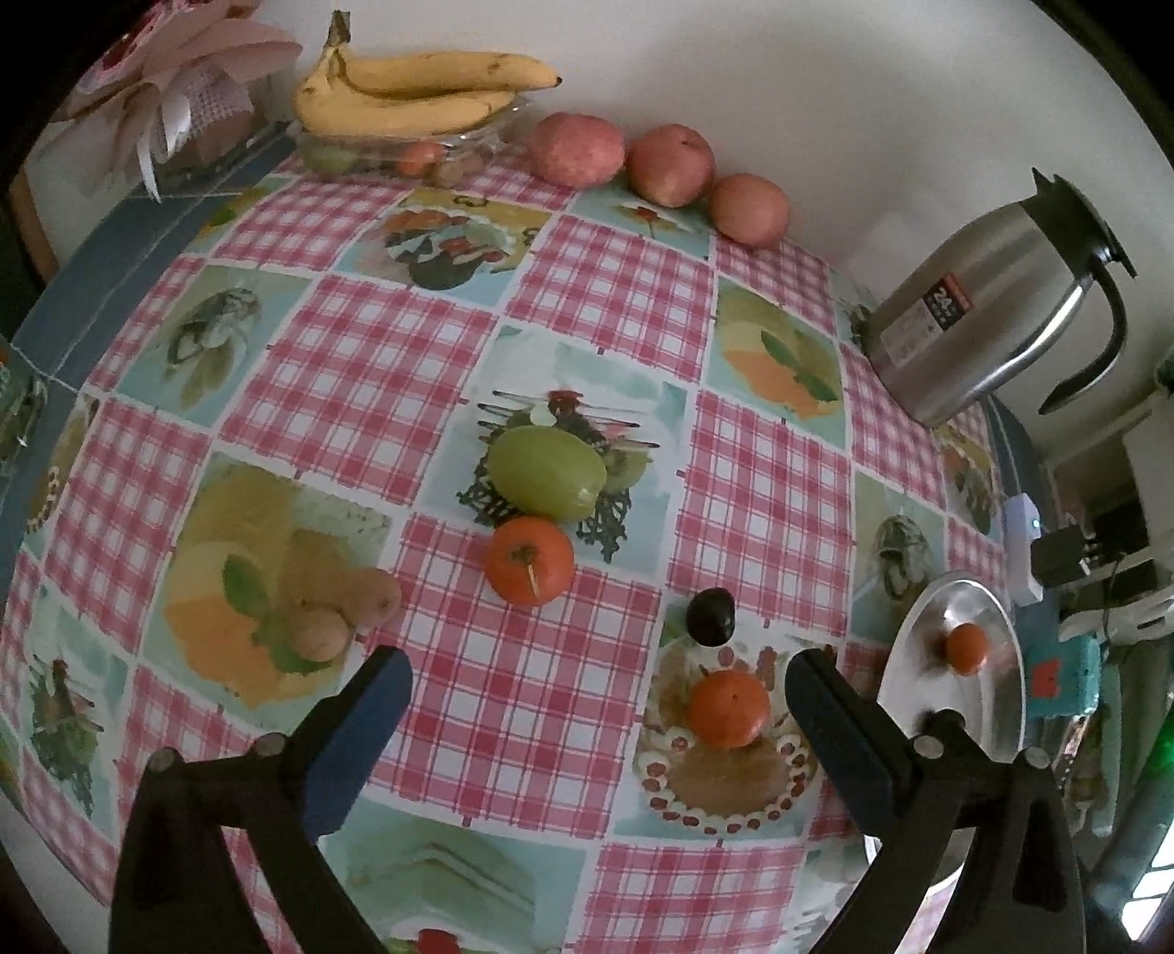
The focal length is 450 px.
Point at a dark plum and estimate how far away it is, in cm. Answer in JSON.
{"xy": [710, 617], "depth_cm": 19.2}
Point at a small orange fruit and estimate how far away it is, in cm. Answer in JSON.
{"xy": [530, 560], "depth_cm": 16.8}
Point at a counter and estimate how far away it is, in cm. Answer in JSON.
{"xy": [353, 382], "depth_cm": 20.3}
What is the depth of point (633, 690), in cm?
19.4
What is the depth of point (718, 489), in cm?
23.8
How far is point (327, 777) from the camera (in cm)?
6.2
